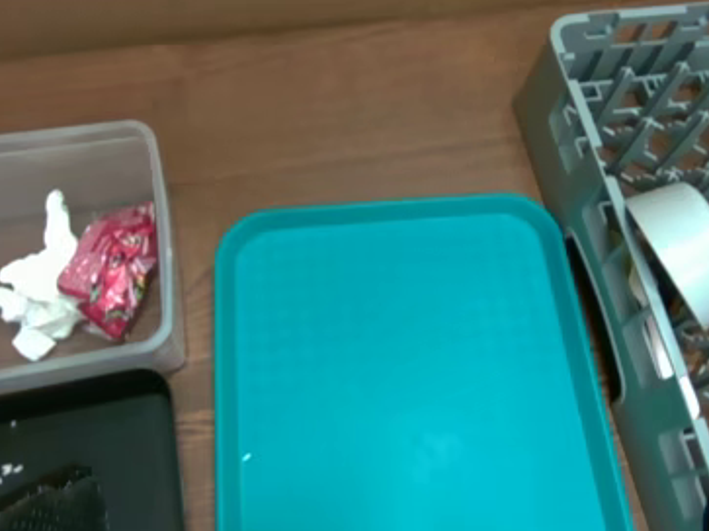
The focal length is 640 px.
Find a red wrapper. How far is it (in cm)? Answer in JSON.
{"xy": [104, 278], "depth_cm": 47.1}
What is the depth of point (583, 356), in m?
0.53
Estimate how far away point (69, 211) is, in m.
0.55
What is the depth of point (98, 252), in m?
0.47
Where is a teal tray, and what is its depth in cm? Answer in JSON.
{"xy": [422, 504], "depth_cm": 48.1}
